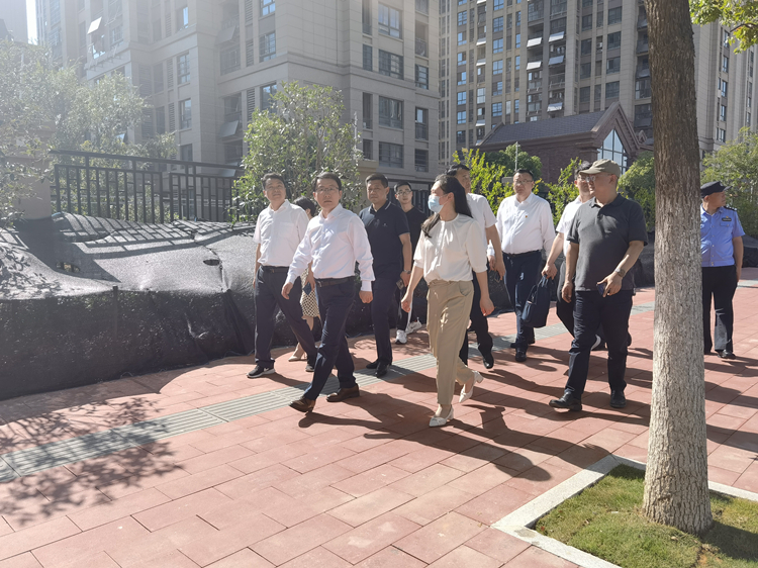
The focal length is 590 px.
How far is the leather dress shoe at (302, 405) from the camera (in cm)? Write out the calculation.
Edge pixels: (291, 402), (313, 409)
Physical span across the view ≈ 15.8 cm
Span in pixels = √((313 − 291)² + (409 − 402)²) = 23 px
Depth = focal length × physical span / span in pixels = 590 × 15.8 / 23 = 405.3 cm
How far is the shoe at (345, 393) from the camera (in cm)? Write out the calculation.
Edge pixels: (326, 399), (359, 389)
Physical span across the view ≈ 26.4 cm
Span in pixels = √((359 − 326)² + (399 − 389)²) = 34 px
Depth = focal length × physical span / span in pixels = 590 × 26.4 / 34 = 458.1 cm
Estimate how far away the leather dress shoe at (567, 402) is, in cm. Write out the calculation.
Edge pixels: (549, 402), (582, 406)
Physical span across the view ≈ 23.2 cm
Span in pixels = √((582 − 549)² + (406 − 402)²) = 33 px
Depth = focal length × physical span / span in pixels = 590 × 23.2 / 33 = 414.8 cm
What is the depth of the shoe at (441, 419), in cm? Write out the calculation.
Edge pixels: (430, 418), (453, 418)
Physical span across the view ≈ 14.7 cm
Span in pixels = 453 − 430 = 23 px
Depth = focal length × physical span / span in pixels = 590 × 14.7 / 23 = 377.1 cm
